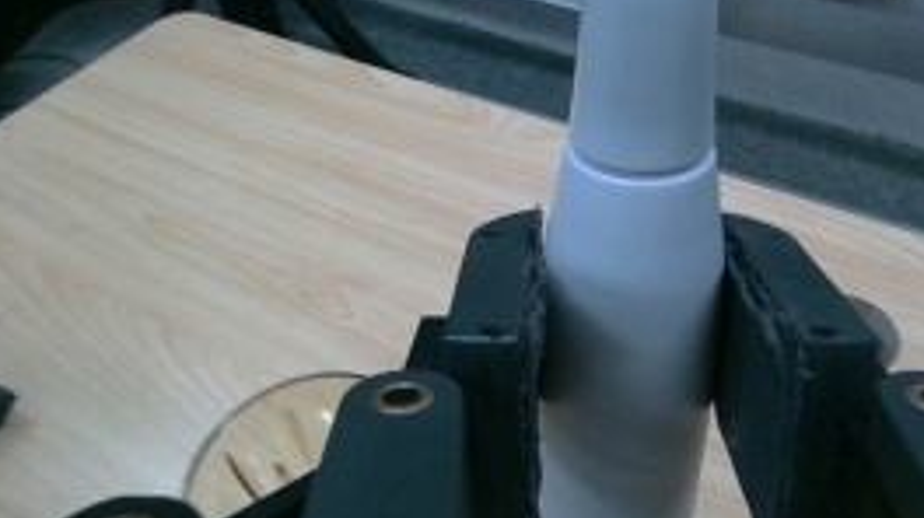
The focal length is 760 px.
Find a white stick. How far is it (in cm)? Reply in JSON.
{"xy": [635, 253], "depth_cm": 8.4}
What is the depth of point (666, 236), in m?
0.084
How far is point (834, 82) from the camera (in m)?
1.482
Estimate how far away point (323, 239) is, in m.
0.432
